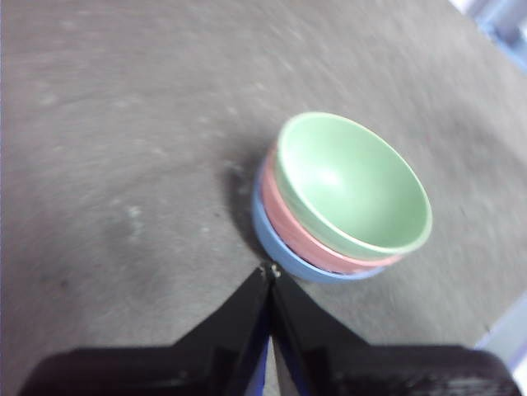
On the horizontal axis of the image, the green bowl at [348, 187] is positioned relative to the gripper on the right.
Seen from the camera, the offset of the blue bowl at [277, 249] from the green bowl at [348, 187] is 8.0 cm left, 5.6 cm down and 8.7 cm back.
